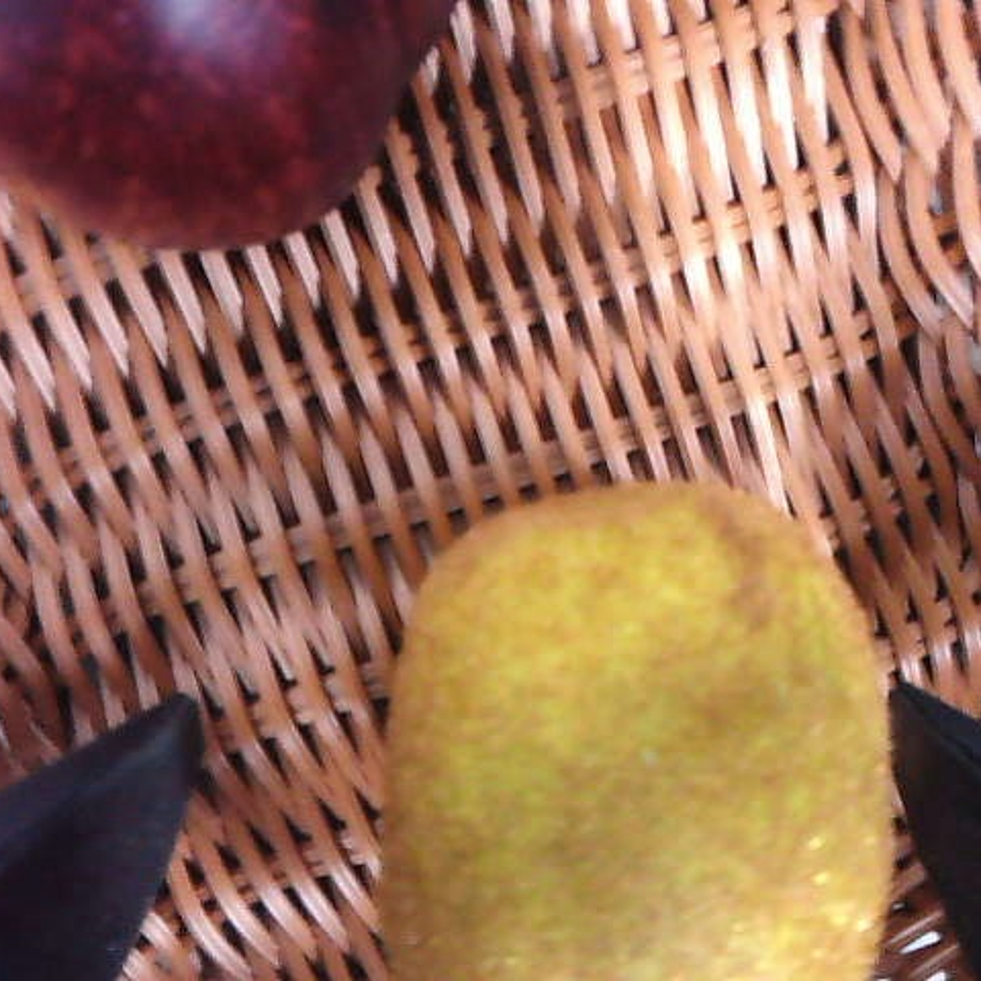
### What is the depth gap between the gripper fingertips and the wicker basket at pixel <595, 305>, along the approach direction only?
2.8 cm

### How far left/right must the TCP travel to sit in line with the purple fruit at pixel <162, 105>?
Left by 3.4 cm

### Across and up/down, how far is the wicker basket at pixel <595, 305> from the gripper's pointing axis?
Right by 0.6 cm, up by 4.9 cm

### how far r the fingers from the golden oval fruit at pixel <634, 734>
3.6 cm

